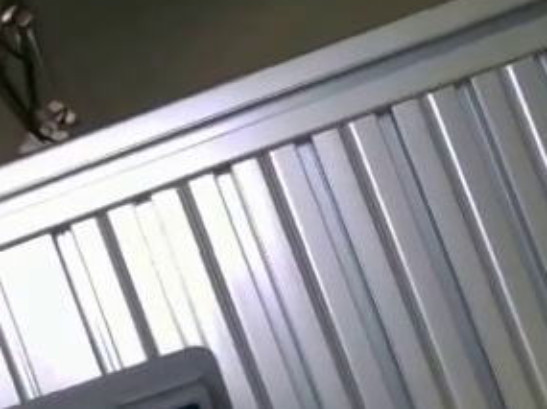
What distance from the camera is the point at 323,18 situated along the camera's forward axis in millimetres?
1231

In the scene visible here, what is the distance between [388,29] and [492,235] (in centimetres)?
10.7

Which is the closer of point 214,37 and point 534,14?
point 534,14

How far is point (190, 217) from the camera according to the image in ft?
1.146

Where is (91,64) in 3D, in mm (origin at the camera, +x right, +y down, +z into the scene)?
(-281, -215, 1160)

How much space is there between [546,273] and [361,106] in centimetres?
11.5

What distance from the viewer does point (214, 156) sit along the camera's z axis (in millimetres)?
354

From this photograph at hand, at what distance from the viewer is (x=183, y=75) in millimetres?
1177

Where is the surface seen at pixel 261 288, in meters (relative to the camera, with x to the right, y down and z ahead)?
(-0.006, 0.039, 0.349)

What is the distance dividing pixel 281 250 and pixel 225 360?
56 millimetres

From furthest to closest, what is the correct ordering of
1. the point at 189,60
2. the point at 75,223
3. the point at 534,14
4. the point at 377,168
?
the point at 189,60 → the point at 534,14 → the point at 377,168 → the point at 75,223

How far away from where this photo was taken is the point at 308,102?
0.368m

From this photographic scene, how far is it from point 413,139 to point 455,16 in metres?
0.061

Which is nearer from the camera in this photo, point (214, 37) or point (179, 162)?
point (179, 162)

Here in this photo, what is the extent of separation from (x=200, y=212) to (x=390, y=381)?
4.59 inches

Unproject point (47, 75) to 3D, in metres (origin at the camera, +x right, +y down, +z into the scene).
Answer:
(-0.347, -0.198, 1.148)

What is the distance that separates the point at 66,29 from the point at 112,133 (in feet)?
2.901

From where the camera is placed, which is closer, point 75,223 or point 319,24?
point 75,223

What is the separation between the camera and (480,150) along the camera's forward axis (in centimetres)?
37.7

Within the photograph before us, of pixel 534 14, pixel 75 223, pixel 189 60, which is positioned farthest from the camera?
pixel 189 60

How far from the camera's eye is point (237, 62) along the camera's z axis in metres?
1.195

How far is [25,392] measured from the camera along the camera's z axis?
1.065 ft

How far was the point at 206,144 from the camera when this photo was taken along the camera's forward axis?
35.5cm
